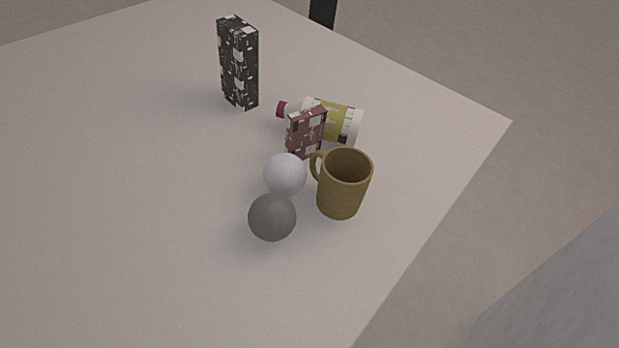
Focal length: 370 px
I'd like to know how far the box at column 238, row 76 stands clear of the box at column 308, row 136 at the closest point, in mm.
136 mm
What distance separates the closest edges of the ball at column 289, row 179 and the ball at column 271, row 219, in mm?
13 mm
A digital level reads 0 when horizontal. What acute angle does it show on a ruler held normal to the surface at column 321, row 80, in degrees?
90 deg
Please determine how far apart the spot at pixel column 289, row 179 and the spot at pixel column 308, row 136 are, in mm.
95 mm
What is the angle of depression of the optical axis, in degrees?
48 deg
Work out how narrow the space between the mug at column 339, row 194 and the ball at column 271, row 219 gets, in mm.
46 mm
